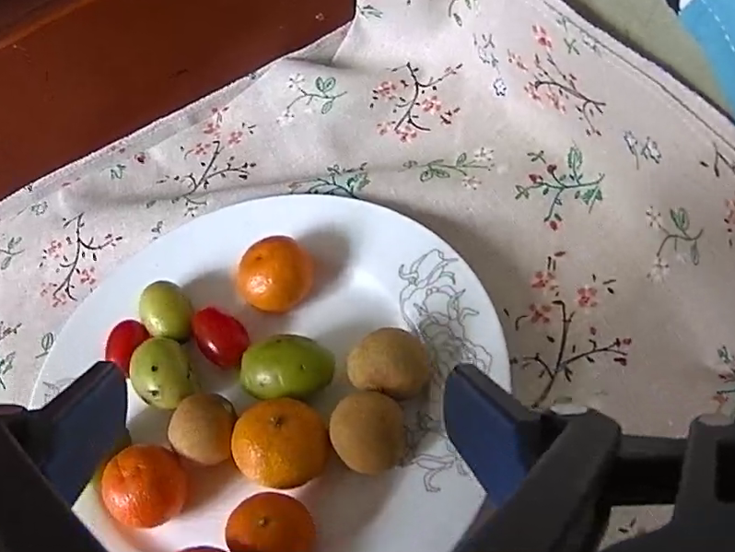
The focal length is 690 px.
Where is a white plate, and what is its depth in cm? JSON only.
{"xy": [381, 270], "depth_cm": 28.5}
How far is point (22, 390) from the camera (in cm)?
31.8
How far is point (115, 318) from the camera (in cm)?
31.3
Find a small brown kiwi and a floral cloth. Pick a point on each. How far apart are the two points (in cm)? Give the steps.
Small brown kiwi: pixel (386, 361), depth ~ 23.6 cm
Floral cloth: pixel (662, 278), depth ~ 23.9 cm
Offset across the image ~ 11.6 cm
Depth offset = 23.9 - 23.6 = 0.3 cm
Straight-line distance = sqrt(offset across the image**2 + depth offset**2) = sqrt(11.6**2 + 0.3**2) = 11.6 cm
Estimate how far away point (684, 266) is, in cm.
22.6
